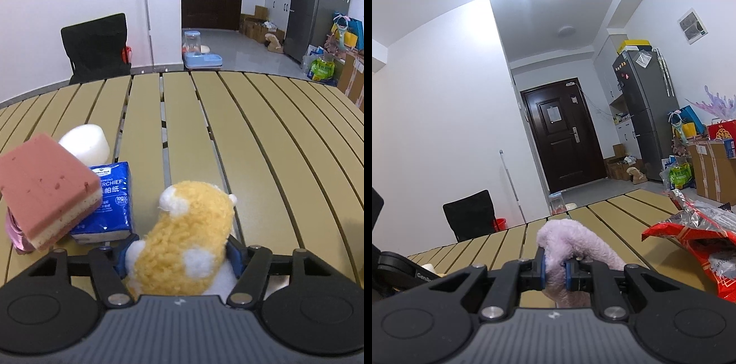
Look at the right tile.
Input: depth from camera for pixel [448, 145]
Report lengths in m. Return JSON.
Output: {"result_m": 1.730}
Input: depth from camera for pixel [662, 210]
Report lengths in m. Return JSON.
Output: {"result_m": 0.381}
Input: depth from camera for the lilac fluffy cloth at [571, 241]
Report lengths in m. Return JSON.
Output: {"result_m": 0.123}
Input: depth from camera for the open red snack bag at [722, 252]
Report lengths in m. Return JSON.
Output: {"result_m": 0.145}
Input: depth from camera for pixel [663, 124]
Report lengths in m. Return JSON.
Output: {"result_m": 2.293}
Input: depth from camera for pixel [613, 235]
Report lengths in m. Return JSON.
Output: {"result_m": 0.346}
